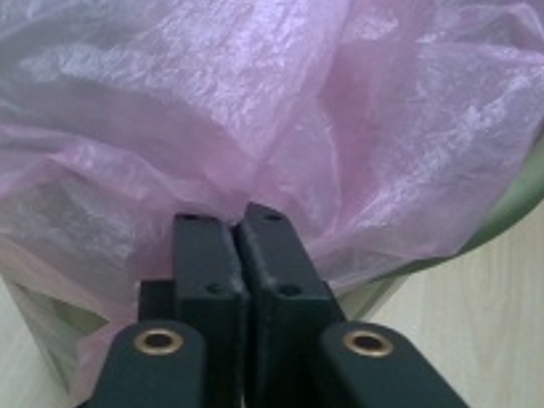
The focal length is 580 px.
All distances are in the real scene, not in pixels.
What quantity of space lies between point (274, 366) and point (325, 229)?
0.151ft

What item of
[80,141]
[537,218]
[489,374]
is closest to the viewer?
[80,141]

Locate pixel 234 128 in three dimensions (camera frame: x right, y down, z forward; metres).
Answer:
(-0.007, -0.014, 0.104)

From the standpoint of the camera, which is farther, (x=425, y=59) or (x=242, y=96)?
(x=425, y=59)

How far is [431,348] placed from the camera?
1.115ft

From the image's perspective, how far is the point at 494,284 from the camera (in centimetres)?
37.9

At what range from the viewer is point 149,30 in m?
0.109

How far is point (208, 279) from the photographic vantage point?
82 millimetres

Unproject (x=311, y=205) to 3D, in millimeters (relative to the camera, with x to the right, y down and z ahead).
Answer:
(8, 0, 120)

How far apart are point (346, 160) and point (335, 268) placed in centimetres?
2.4

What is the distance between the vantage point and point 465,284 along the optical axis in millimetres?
374

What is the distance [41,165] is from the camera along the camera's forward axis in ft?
0.335

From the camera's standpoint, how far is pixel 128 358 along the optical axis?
0.213ft

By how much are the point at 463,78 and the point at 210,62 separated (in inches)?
2.32

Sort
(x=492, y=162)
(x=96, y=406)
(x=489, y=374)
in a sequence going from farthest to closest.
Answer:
1. (x=489, y=374)
2. (x=492, y=162)
3. (x=96, y=406)

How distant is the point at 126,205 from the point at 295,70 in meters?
0.041

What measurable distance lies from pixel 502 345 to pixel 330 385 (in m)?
0.312

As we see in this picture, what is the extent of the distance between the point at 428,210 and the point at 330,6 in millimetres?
46

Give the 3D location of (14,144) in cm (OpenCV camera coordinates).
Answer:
(-4.9, -1.2, 10.4)

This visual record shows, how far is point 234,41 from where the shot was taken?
0.111m

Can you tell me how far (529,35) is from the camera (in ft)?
0.465

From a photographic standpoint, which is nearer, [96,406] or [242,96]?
[96,406]
